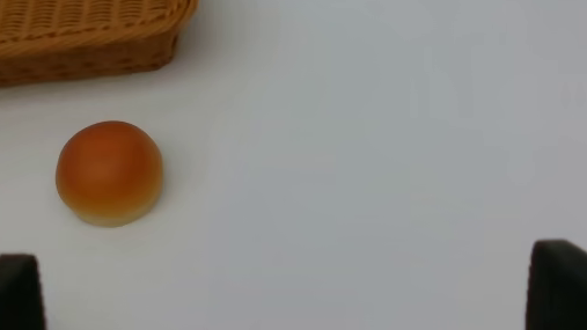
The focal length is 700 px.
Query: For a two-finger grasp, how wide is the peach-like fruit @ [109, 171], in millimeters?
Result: About 66 mm.
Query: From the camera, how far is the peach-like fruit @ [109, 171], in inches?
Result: About 16.6 in.
